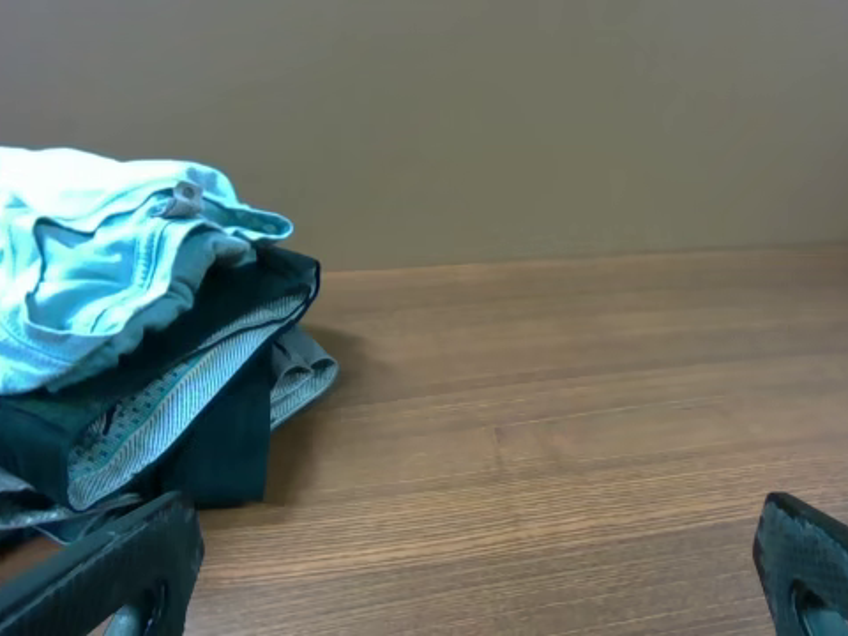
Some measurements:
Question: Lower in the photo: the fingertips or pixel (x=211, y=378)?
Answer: The fingertips are lower in the photo.

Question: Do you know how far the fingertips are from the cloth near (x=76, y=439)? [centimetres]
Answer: The cloth near (x=76, y=439) is 23.1 centimeters away.

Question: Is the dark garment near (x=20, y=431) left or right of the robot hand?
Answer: Easy: left.

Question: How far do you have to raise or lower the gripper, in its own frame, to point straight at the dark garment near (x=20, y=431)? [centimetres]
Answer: It's 8.0 centimeters down.

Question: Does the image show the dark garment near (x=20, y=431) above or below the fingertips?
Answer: The dark garment near (x=20, y=431) appears above the fingertips in the image.

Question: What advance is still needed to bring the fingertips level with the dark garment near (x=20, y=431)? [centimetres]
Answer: 12.8 centimeters forward.

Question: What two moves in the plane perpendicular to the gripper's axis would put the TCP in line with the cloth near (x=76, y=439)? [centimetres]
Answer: It's 17.5 centimeters left and 8.2 centimeters down.

